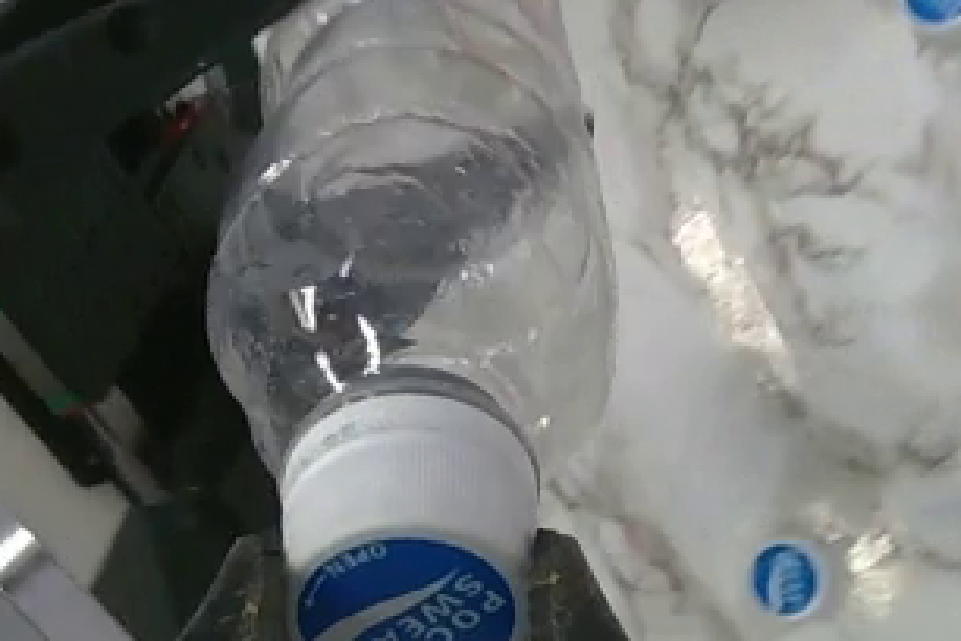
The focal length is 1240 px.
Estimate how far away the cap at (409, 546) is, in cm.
13.3
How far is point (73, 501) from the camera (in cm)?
22.0
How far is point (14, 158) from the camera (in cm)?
20.1
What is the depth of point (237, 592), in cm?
12.2
